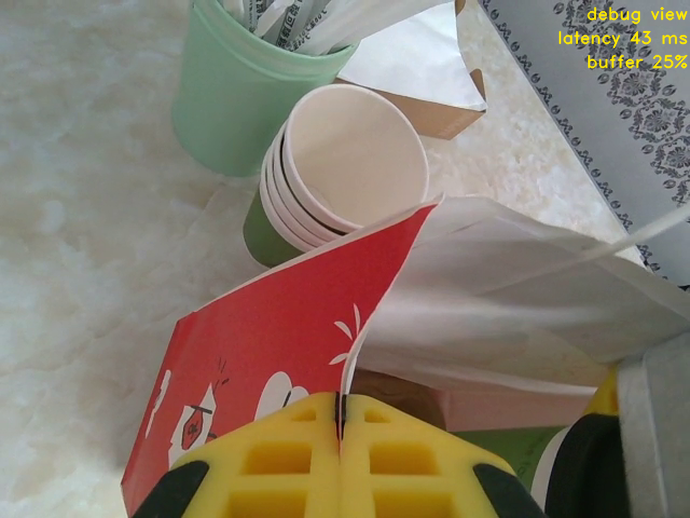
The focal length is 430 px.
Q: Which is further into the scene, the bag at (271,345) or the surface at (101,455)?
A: The surface at (101,455)
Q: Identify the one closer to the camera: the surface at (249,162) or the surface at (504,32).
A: The surface at (249,162)
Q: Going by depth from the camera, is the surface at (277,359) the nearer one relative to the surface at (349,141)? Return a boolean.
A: True
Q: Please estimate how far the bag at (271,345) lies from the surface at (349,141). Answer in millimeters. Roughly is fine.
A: 173 millimeters
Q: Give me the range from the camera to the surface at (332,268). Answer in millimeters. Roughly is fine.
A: 126 millimeters
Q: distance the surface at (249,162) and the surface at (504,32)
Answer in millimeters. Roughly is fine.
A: 544 millimeters
